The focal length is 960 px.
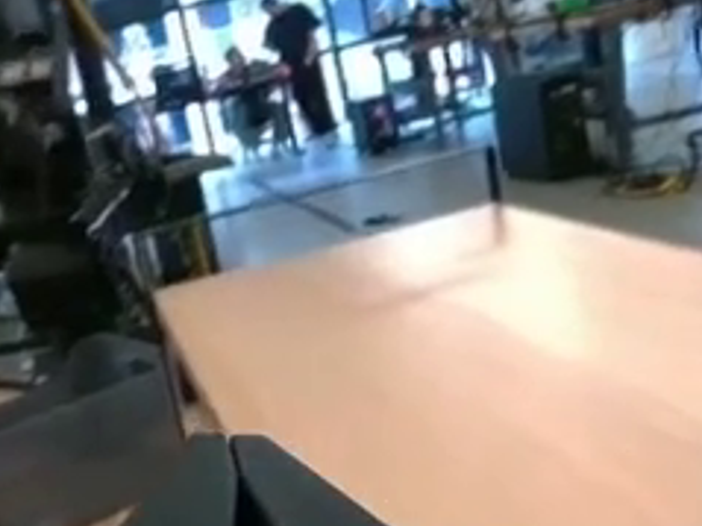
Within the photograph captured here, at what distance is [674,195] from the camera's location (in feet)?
13.546

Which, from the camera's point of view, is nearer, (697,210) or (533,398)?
(533,398)

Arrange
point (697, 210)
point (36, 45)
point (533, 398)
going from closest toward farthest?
1. point (533, 398)
2. point (36, 45)
3. point (697, 210)

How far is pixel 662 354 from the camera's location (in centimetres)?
33.8

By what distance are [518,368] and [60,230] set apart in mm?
454

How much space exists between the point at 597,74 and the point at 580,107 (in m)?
0.157

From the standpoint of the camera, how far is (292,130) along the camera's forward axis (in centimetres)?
469.4

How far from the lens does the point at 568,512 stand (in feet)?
0.824

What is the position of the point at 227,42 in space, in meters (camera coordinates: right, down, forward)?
(-0.605, -1.056, 4.599)

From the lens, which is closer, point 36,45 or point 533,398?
point 533,398

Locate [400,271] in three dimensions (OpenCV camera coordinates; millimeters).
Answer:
(22, 5, 487)

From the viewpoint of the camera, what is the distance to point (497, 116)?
15.240ft

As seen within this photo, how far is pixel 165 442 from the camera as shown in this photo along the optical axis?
0.631m

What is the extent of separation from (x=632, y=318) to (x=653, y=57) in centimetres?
445.8

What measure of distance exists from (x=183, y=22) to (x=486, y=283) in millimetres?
4307

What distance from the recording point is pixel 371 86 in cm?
474.4

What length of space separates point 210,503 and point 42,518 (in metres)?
0.538

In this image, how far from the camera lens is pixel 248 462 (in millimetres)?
97

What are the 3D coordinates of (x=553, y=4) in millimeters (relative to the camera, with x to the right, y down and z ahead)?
(829, -1100, 4389)

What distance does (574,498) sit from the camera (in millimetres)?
257

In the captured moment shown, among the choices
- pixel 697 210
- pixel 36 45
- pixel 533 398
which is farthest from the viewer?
pixel 697 210

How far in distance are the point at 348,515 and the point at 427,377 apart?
270 millimetres
